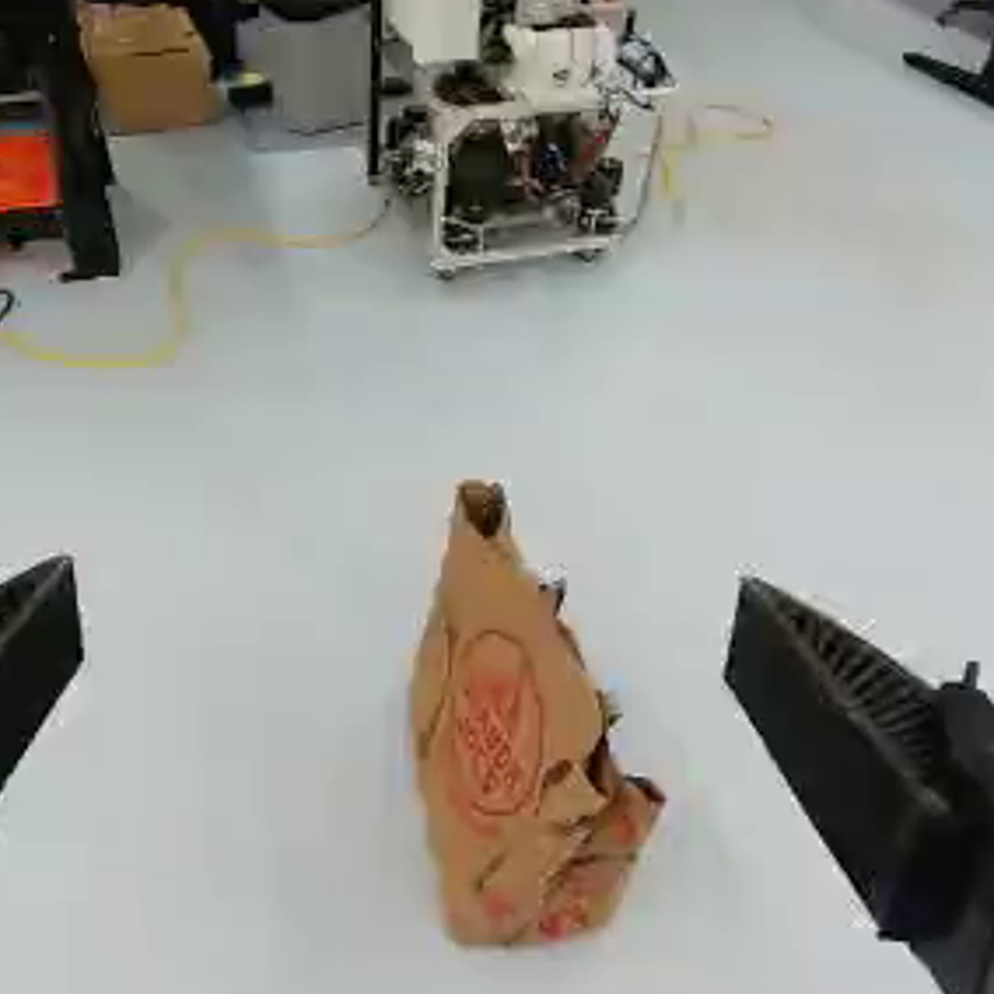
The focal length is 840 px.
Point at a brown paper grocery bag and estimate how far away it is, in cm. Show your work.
Location: (537, 824)
Endpoints: (481, 485), (569, 935)
Size in pixels = √((569 − 481)² + (935 − 485)²) = 459 px
Physical size ≈ 47.3 cm
Distance from the camera = focal length × physical size ÷ size in pixels = 840 × 47.3 ÷ 459 = 86.6 cm
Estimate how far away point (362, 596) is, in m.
1.24
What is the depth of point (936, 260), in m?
2.01
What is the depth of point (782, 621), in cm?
15.8
